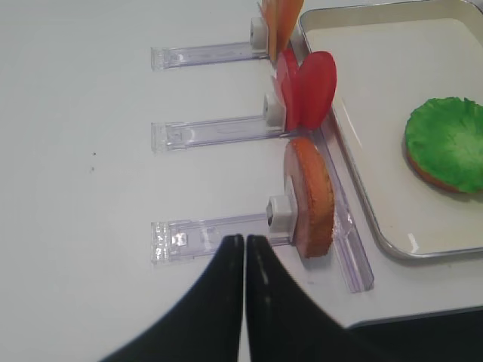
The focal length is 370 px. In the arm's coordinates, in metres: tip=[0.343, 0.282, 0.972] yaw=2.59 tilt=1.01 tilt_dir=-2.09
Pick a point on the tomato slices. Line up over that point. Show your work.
Tomato slices: at (308, 89)
Where the gripper would land: (255, 358)
Gap right in the picture ≈ 0.062 m
Gap up in the picture ≈ 0.238 m
Picture right, in the arm's axes = (cos(yaw), sin(yaw)) = (cos(2.59), sin(2.59)) = (-0.852, 0.524)
Picture up, in the arm's axes = (-sin(yaw), cos(yaw)) = (-0.524, -0.852)
Move = gap right × picture right + gap up × picture up = 0.062 × (-0.852, 0.524) + 0.238 × (-0.524, -0.852) = (-0.178, -0.170) m
Goal = tip + move = (0.343, 0.282) + (-0.178, -0.170) = (0.165, 0.112) m
Length of the move = √((-0.178)² + (-0.170)²) = 0.246 m
Lined up before the move (within 0.02 m)? 0.246 ≥ 0.02, so no
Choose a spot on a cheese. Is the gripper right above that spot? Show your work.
Cheese: at (281, 21)
Where the gripper would land: (255, 358)
Gap right in the picture ≈ 0.042 m
Gap up in the picture ≈ 0.343 m
Picture right, in the arm's axes = (cos(yaw), sin(yaw)) = (cos(2.59), sin(2.59)) = (-0.852, 0.524)
Picture up, in the arm's axes = (-sin(yaw), cos(yaw)) = (-0.524, -0.852)
Move = gap right × picture right + gap up × picture up = 0.042 × (-0.852, 0.524) + 0.343 × (-0.524, -0.852) = (-0.216, -0.270) m
Goal = tip + move = (0.343, 0.282) + (-0.216, -0.270) = (0.127, 0.012) m
Length of the move = √((-0.216)² + (-0.270)²) = 0.346 m
Lined up (within 0.02 m)? 0.346 ≥ 0.02, so no
